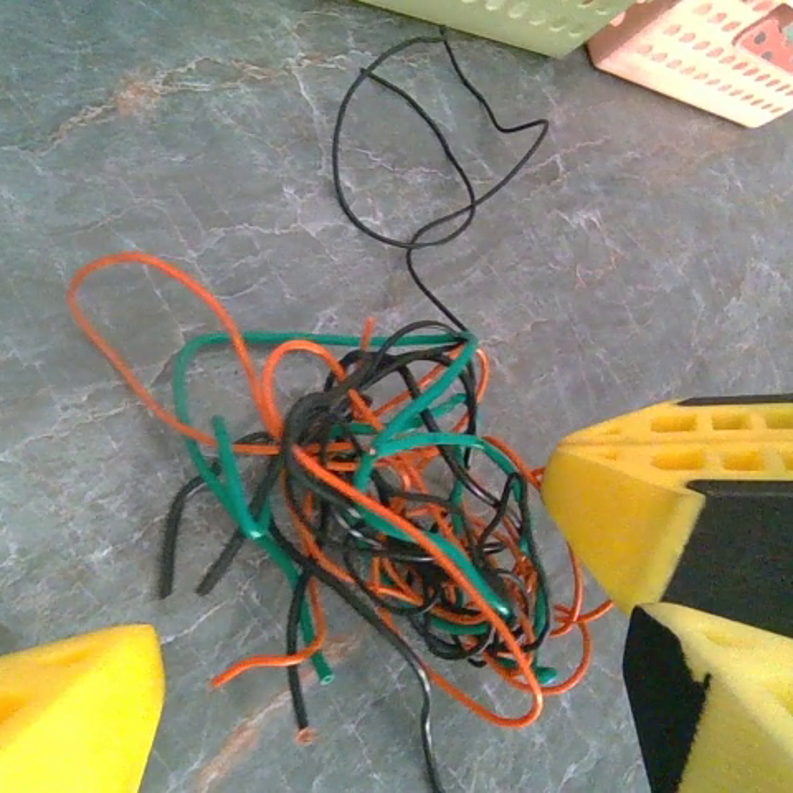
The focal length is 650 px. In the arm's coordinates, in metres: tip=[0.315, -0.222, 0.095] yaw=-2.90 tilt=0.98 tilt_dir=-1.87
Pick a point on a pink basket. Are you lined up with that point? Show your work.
Pink basket: pixel (745, 61)
Going straight down, the gripper lands at: (188, 636)
Error right in the picture ≈ 0.269 m
Error up in the picture ≈ 0.298 m
Picture right, in the arm's axes = (cos(yaw), sin(yaw)) = (cos(-2.90), sin(-2.90)) = (-0.971, -0.239)
Picture up, in the arm's axes = (-sin(yaw), cos(yaw)) = (0.239, -0.971)
Move = error right · picture right + error up · picture up = 0.269 · (-0.971, -0.239) + 0.298 · (0.239, -0.971) = (-0.190, -0.354) m
Goal = tip + move = (0.315, -0.222) + (-0.190, -0.354) = (0.125, -0.576) m
Distance to move = √((-0.190)² + (-0.354)²) = 0.402 m
Lined up (within 0.02 m)? 0.402 ≥ 0.02, so no
